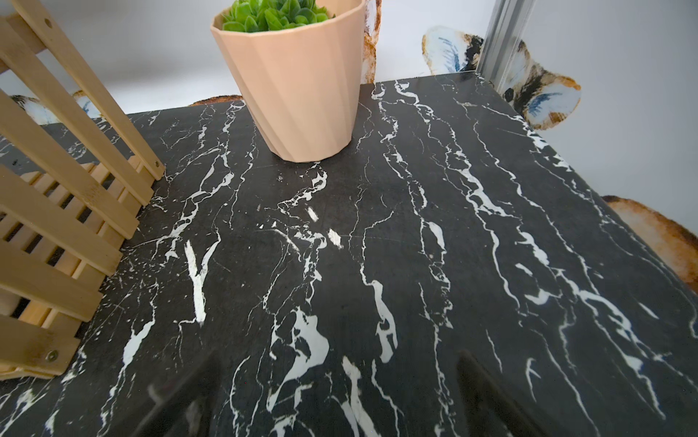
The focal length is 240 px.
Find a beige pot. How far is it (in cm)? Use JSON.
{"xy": [294, 69], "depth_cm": 19.1}
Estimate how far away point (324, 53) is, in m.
0.190
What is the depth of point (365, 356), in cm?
15.6
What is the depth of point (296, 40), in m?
0.177
